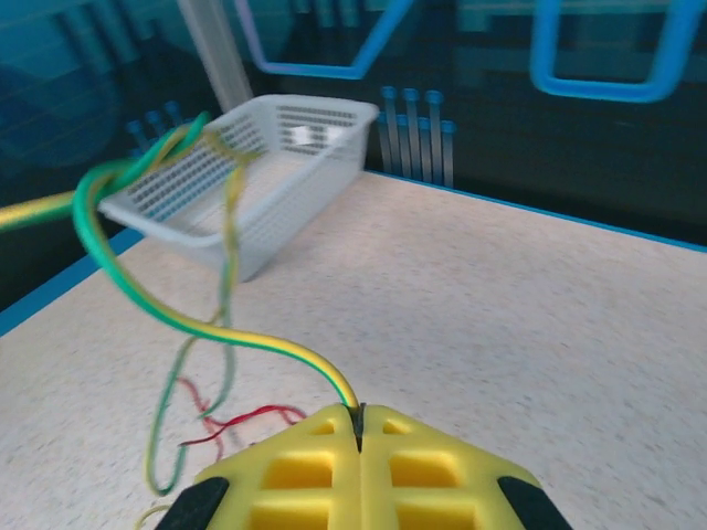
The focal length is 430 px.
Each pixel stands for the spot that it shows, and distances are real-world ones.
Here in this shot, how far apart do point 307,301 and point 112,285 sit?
30.4cm

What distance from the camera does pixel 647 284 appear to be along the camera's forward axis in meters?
0.439

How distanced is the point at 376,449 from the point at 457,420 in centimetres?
32.9

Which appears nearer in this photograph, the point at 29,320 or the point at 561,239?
the point at 561,239

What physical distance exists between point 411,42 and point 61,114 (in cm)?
50.3

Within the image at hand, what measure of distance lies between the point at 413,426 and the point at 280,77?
0.751m

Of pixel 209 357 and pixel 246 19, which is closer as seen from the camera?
pixel 209 357

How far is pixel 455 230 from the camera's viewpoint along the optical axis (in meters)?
0.556

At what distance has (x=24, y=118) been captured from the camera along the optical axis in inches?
22.99

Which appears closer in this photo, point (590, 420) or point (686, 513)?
point (686, 513)

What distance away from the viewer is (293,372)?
44.2 cm

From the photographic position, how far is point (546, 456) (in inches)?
13.28

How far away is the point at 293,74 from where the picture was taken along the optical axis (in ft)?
2.316

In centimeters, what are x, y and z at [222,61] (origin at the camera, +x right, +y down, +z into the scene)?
(-23.3, -36.7, 75.6)

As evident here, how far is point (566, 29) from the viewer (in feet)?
1.408

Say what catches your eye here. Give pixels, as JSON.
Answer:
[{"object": "wire", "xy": [221, 331]}]

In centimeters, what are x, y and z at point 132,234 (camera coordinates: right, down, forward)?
(-36.7, -5.7, 70.8)

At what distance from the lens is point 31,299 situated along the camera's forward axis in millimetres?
631
